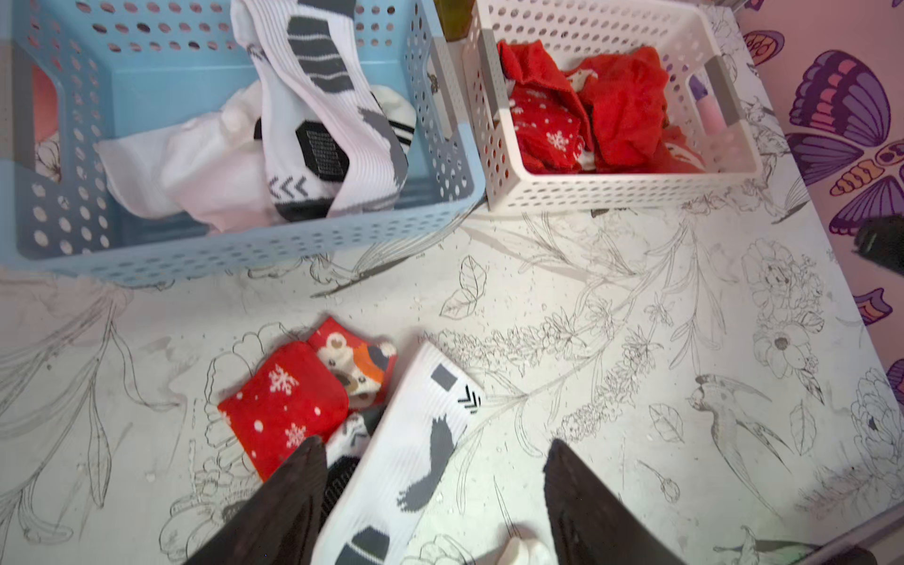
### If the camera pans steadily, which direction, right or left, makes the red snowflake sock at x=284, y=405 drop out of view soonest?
right

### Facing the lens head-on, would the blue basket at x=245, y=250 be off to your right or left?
right

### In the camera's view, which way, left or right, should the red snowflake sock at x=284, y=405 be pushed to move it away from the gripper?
left

